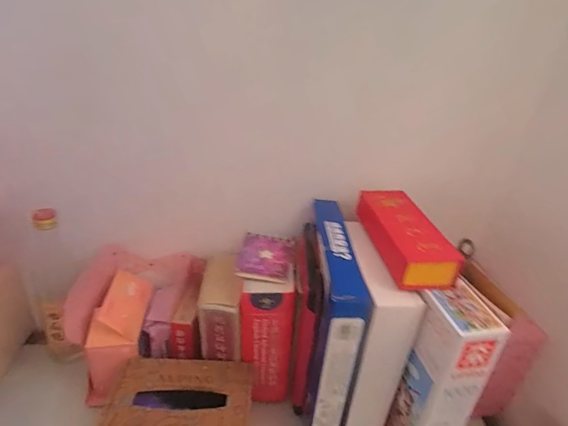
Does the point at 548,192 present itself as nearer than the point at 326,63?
No

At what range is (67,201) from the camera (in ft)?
1.856

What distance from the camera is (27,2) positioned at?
300 mm

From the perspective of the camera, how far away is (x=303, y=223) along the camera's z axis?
0.628 meters

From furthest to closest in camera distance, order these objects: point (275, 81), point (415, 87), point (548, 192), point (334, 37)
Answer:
point (548, 192)
point (415, 87)
point (275, 81)
point (334, 37)

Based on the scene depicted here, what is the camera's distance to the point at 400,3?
35.5 cm

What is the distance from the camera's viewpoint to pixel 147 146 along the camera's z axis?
1.640 ft

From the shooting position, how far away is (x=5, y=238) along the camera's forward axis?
0.574m

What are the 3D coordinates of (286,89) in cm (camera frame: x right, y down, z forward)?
(0.3, -14.3, 42.9)

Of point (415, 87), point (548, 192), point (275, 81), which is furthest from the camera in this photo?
point (548, 192)

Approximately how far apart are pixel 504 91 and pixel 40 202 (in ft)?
2.175

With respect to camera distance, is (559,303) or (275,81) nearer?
(275,81)

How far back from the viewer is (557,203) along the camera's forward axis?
1.677ft

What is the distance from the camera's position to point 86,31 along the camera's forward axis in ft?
1.091

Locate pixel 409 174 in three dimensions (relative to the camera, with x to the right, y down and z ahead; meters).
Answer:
(0.191, -0.059, 0.558)

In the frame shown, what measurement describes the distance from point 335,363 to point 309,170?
27.0 centimetres

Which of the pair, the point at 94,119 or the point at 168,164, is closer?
the point at 94,119

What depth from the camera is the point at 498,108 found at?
482 mm

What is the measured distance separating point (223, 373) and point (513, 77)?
0.551m

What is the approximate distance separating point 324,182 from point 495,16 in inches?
11.69

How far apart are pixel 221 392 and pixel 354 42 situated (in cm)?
46.6

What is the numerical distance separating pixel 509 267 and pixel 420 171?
200mm

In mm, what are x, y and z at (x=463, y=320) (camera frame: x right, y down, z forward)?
(192, 114, 392)
